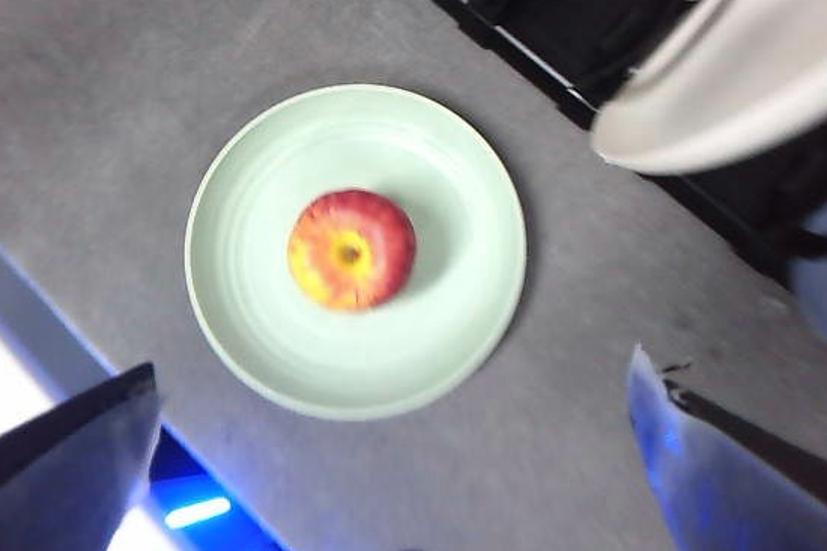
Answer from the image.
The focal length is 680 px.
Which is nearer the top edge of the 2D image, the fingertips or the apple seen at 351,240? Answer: The apple seen at 351,240.
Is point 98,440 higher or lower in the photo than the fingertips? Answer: Lower.
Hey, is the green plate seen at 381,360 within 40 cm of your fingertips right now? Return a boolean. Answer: True
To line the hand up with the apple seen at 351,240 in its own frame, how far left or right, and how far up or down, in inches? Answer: Left: 1.0 in and down: 1.9 in.
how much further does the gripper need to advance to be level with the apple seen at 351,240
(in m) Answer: Roughly 0.214 m.
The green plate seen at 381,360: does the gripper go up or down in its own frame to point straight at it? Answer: Down.
